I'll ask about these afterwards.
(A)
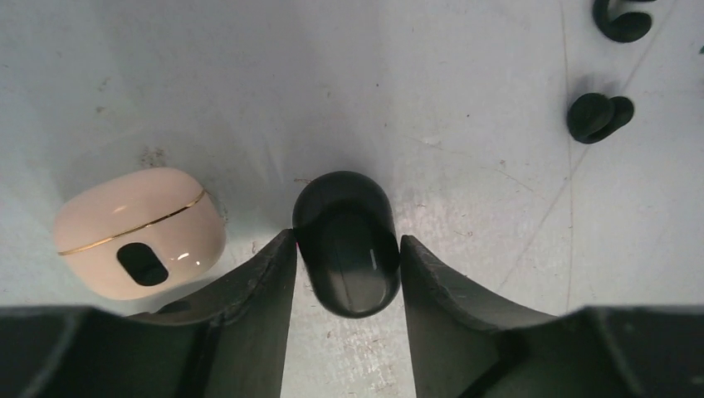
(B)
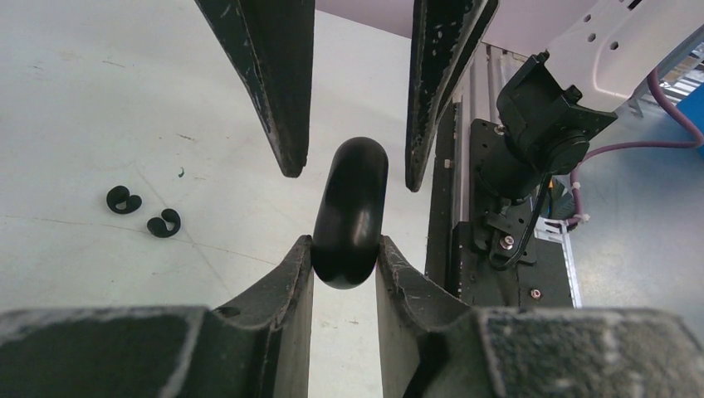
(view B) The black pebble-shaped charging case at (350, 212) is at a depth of 12.5 centimetres.
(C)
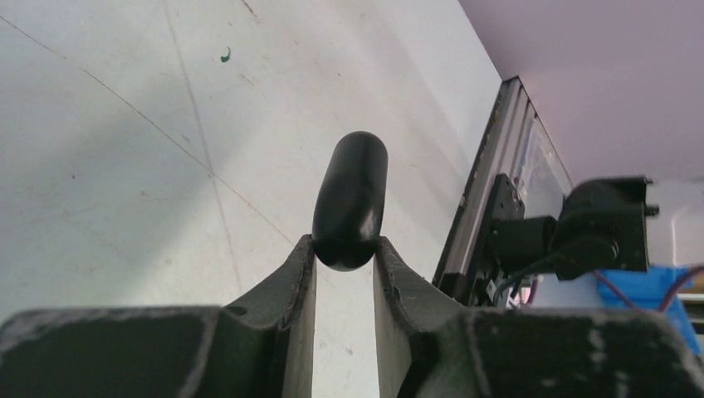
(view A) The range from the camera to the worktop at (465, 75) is 14.2 centimetres.
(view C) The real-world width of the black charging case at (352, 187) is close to 2.4 centimetres.
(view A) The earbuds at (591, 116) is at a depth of 15.0 centimetres.
